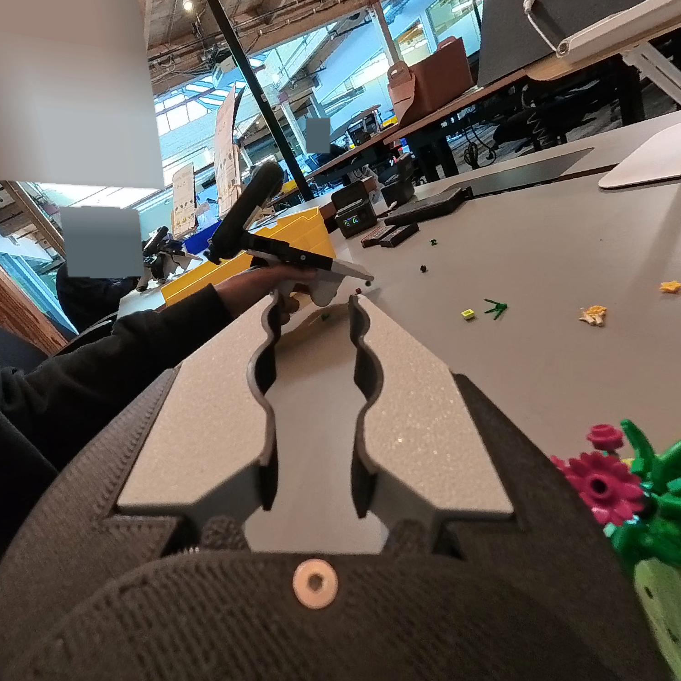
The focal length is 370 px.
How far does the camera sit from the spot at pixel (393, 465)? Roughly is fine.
around 7 cm
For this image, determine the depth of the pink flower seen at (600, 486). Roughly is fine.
around 9 cm
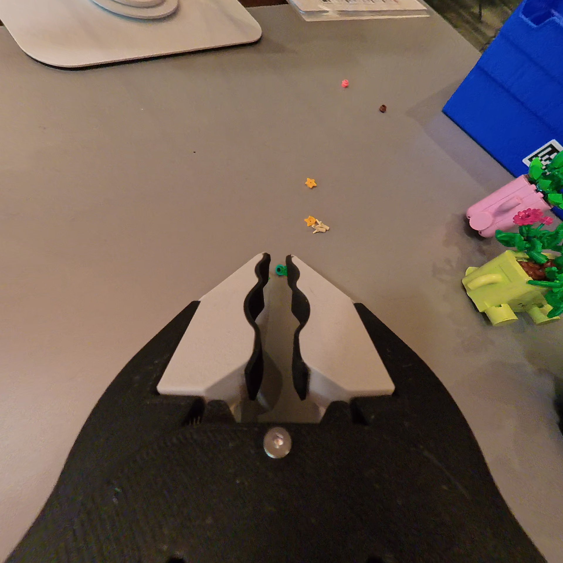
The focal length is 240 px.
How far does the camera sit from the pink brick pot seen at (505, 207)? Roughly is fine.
around 20 cm
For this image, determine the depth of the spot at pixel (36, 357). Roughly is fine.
around 12 cm
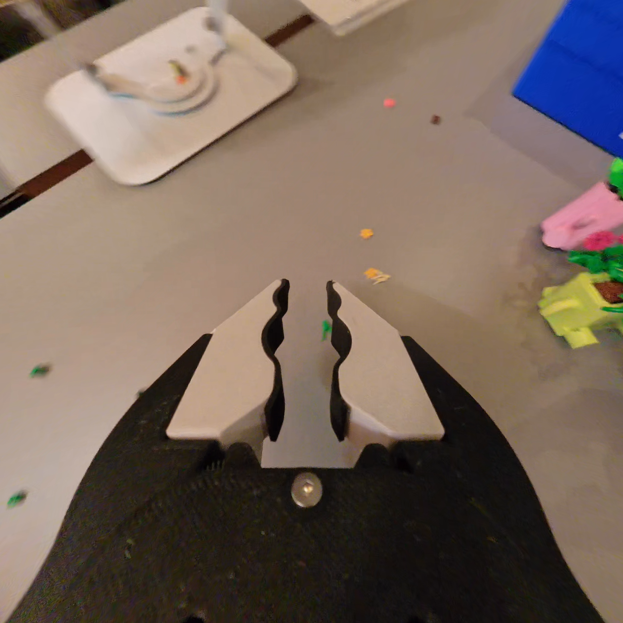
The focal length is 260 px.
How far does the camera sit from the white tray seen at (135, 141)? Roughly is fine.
around 26 cm
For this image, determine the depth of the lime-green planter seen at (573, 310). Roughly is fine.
around 20 cm
